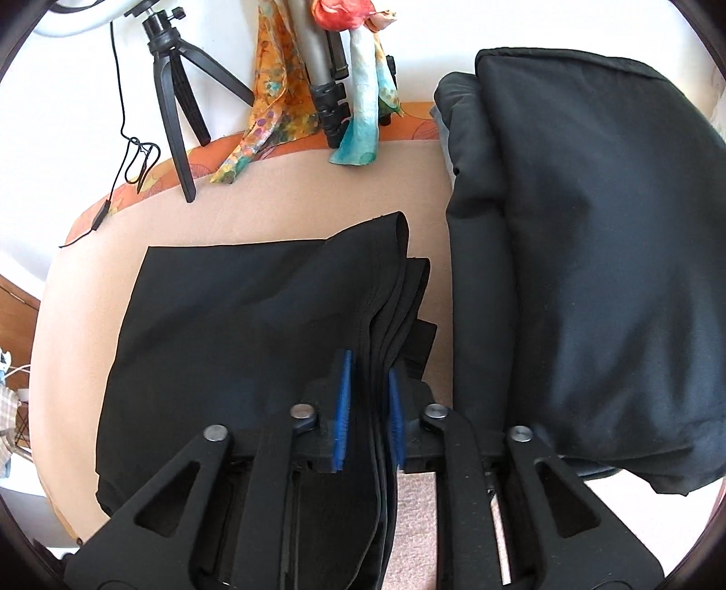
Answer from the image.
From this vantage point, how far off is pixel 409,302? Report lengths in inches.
5.3

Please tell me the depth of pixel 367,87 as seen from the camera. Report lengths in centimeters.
15.4

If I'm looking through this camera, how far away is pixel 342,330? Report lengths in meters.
0.136

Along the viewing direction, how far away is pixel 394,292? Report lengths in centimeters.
13.4

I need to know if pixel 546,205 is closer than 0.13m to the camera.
Yes.

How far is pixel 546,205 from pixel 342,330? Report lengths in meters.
0.106

